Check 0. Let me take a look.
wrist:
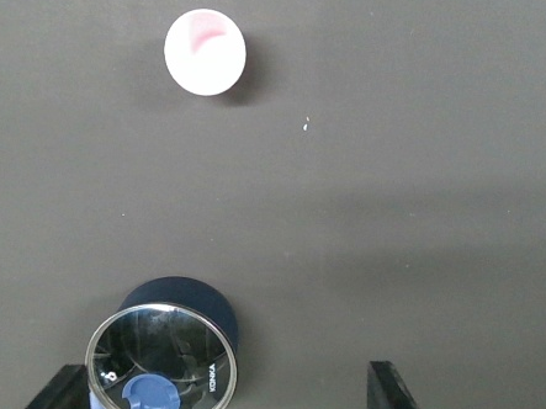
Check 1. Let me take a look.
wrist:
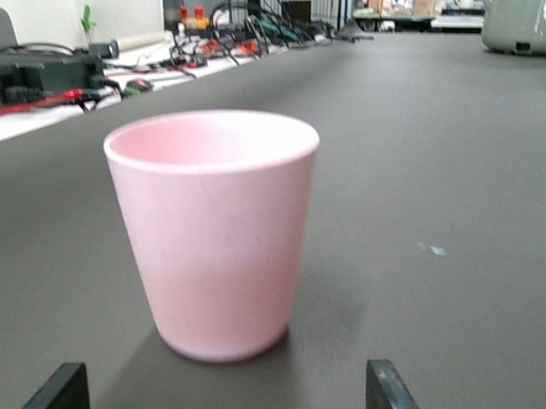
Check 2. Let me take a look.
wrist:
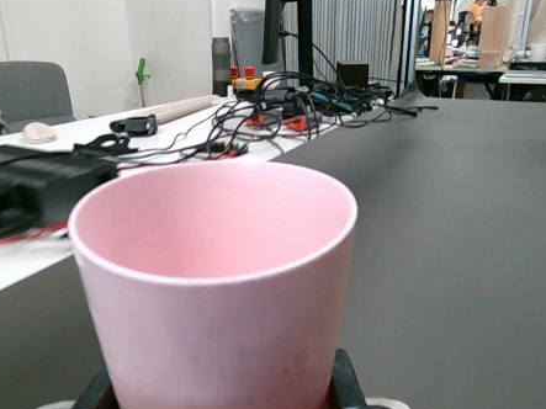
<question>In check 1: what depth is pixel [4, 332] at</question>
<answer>7.8 inches</answer>
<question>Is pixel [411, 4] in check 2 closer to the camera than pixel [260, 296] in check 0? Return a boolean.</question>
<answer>False</answer>
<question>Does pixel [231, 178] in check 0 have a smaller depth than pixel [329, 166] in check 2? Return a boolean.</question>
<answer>True</answer>
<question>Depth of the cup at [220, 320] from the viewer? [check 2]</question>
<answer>3.5 inches</answer>
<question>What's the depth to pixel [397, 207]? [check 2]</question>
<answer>23.4 inches</answer>
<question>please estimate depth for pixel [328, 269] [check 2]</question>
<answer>3.8 inches</answer>
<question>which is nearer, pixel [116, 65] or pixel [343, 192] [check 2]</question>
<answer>Pixel [343, 192]</answer>
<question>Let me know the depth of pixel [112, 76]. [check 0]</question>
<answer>20.8 inches</answer>
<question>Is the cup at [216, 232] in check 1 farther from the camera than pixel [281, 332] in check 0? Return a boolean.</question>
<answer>False</answer>
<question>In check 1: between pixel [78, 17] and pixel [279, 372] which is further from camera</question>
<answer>Pixel [78, 17]</answer>
